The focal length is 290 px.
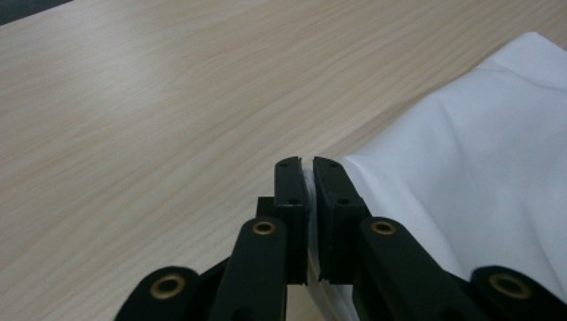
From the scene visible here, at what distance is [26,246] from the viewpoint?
0.580 ft

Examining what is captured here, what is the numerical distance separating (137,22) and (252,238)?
29.4cm

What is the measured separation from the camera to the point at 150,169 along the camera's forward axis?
20.3cm

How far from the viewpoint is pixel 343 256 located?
3.09 inches

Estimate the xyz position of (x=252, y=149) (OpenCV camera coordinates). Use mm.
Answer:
(-23, -9, 212)

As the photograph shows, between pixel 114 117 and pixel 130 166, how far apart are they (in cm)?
4.9

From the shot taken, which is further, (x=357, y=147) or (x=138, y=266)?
(x=357, y=147)

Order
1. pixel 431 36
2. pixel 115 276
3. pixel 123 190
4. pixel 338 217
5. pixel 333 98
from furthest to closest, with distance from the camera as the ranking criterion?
pixel 431 36 → pixel 333 98 → pixel 123 190 → pixel 115 276 → pixel 338 217

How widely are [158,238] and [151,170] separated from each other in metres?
0.05

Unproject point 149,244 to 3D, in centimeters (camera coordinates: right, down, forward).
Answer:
(-8.3, 5.1, 17.9)

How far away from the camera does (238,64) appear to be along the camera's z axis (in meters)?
0.25

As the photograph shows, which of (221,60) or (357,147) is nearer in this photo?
(357,147)

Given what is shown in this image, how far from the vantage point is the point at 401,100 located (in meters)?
0.24

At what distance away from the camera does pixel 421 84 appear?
0.806 feet

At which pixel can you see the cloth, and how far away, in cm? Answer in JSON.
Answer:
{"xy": [482, 166], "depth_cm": 19.7}

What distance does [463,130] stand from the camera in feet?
0.67

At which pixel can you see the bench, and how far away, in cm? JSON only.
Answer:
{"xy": [147, 114], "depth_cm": 22.6}

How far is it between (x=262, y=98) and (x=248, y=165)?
0.06m

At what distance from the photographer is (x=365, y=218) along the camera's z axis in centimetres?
7.4
